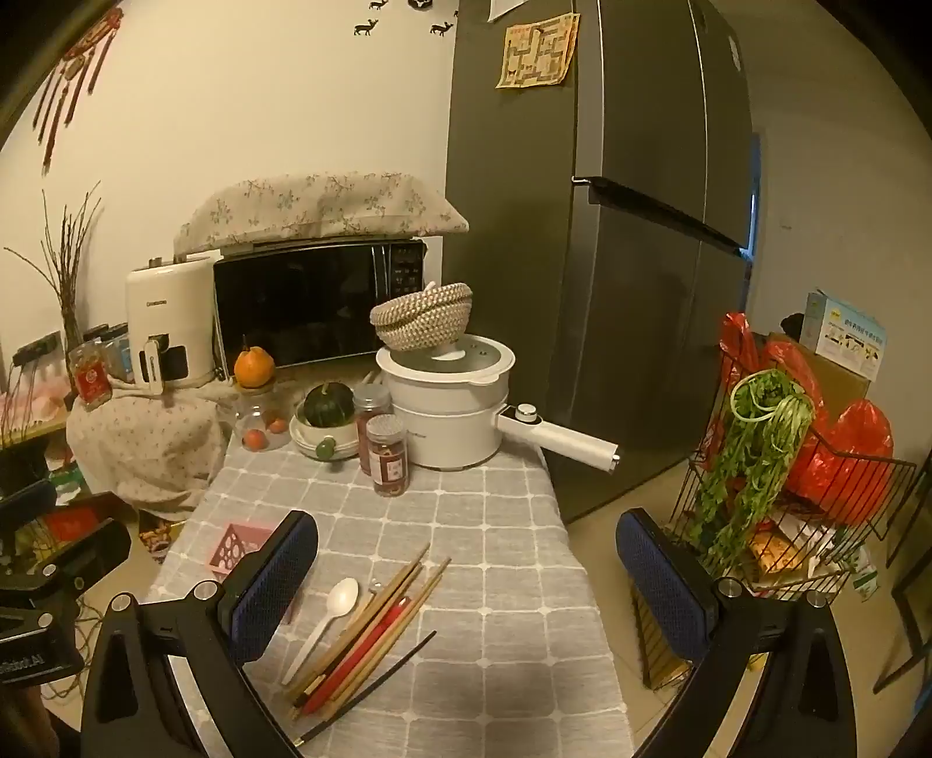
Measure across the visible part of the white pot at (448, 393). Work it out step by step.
Physical size ≈ 19.1 cm
Edges: (496, 450), (497, 342)
Size in pixels = √((497 − 496)² + (450 − 342)²) = 108 px
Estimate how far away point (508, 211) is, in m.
0.713
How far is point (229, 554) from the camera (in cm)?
31.3
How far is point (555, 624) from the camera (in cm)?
35.0
